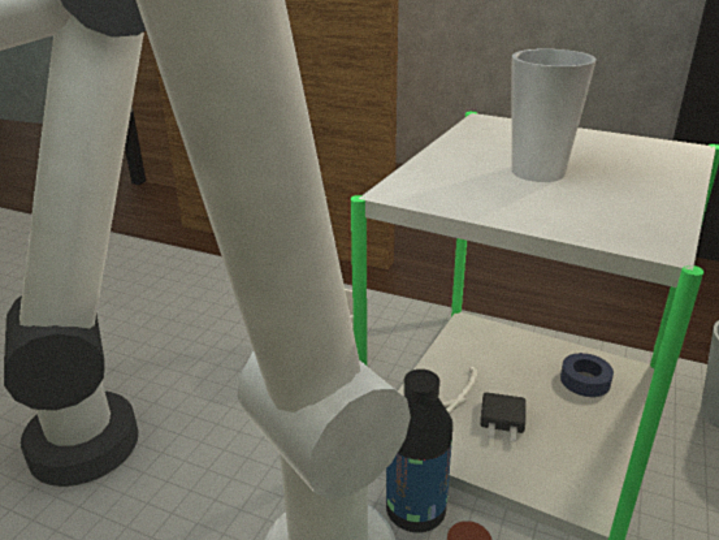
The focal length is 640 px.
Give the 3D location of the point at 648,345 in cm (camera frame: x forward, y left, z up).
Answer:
(181.4, -81.5, -21.2)

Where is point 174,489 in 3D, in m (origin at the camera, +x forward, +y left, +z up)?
(0.634, 0.181, -0.216)

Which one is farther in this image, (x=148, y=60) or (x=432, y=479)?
(x=148, y=60)

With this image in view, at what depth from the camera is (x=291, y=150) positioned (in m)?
0.318

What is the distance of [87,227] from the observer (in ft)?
1.793

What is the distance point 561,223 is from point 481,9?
2.389 meters

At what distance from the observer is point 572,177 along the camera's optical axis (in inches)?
22.20

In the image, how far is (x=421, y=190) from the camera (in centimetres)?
54.3

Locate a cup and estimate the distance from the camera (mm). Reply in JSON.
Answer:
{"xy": [546, 109], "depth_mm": 518}

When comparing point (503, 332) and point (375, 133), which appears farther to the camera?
point (375, 133)

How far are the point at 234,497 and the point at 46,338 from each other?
9.07 inches

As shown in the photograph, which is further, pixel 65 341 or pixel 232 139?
pixel 65 341

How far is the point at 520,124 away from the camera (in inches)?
21.20

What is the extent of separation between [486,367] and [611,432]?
0.510 ft

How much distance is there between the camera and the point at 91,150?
51.7 cm

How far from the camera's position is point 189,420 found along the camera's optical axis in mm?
717

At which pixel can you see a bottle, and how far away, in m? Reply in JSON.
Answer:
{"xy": [421, 458], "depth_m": 0.541}

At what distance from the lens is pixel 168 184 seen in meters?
2.835

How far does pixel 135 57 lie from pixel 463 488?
0.487 meters
